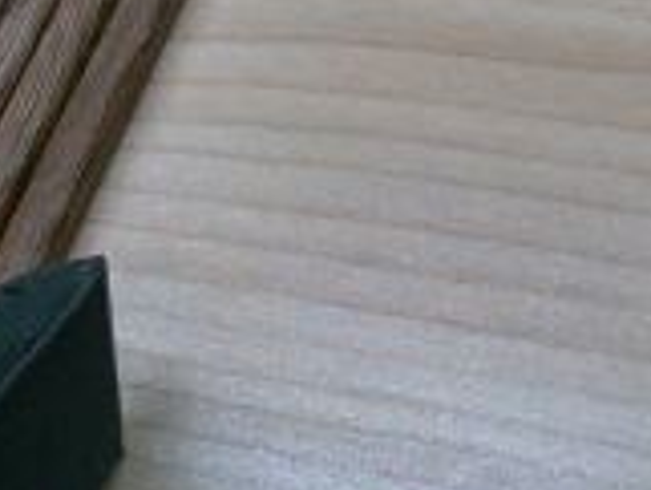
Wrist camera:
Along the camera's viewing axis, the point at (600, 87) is 127 mm out.
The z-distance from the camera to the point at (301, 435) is 104 mm.
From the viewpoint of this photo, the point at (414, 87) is 128 mm away.
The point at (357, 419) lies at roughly 105 mm from the camera.
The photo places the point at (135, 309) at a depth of 113 mm.
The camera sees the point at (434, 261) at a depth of 115 mm.
